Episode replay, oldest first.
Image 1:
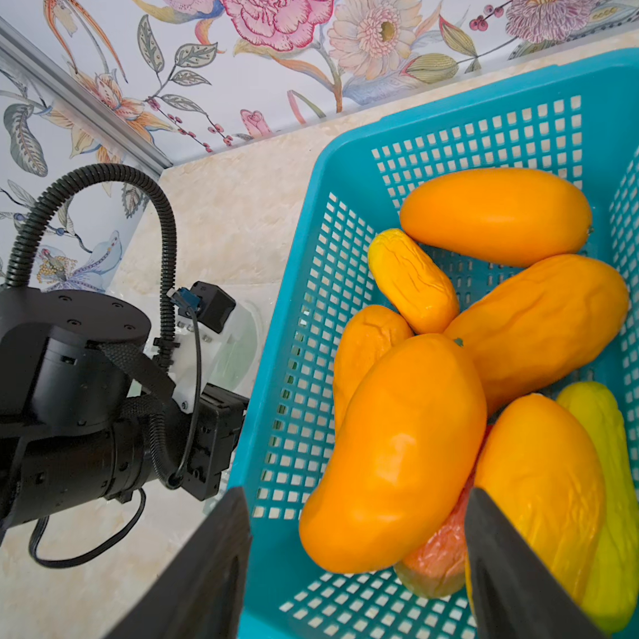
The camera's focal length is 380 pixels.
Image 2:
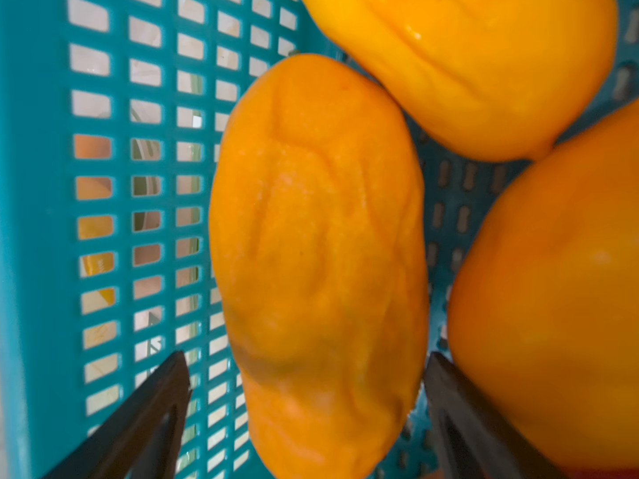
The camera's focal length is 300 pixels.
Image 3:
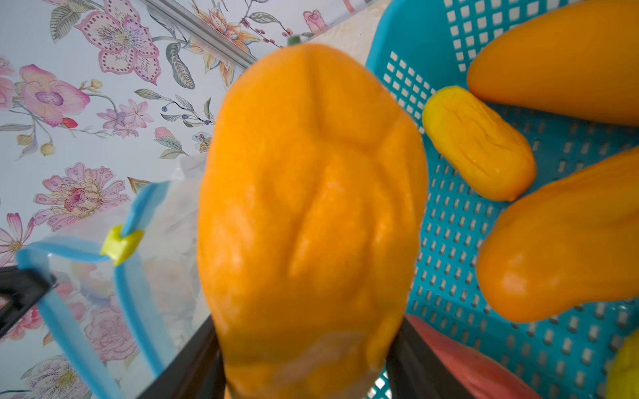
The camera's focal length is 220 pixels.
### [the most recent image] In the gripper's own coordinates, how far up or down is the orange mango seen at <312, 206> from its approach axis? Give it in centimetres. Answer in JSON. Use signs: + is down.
{"down_cm": -5.8}

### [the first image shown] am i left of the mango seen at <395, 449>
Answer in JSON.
{"estimate": true}

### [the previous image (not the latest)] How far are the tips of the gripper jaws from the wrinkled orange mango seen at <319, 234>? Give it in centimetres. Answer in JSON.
{"estimate_cm": 4.9}

